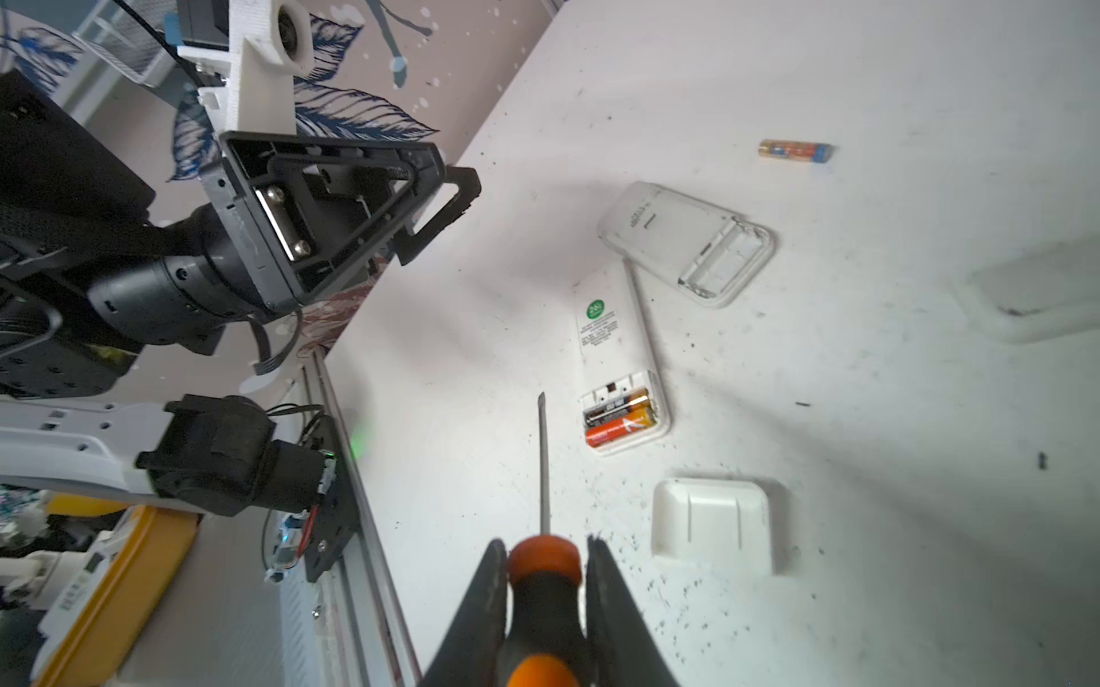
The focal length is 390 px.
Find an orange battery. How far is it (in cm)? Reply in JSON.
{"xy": [639, 421], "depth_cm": 22.0}
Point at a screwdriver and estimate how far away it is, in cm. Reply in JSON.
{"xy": [544, 656], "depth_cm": 6.5}
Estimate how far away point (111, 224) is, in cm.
19.1
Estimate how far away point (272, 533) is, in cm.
46.0
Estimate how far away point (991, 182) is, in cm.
17.8
